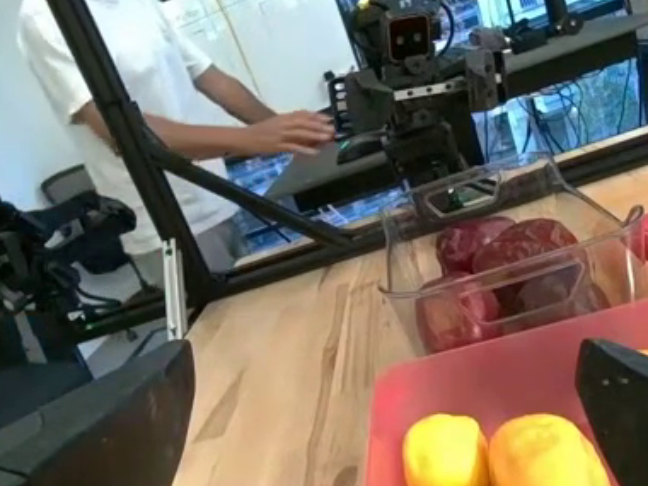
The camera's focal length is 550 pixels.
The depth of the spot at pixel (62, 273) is eighty centimetres.
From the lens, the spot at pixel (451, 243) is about fifty-two centimetres away.
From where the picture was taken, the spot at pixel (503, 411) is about thirty-three centimetres away.
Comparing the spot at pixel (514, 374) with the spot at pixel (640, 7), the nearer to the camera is the spot at pixel (514, 374).
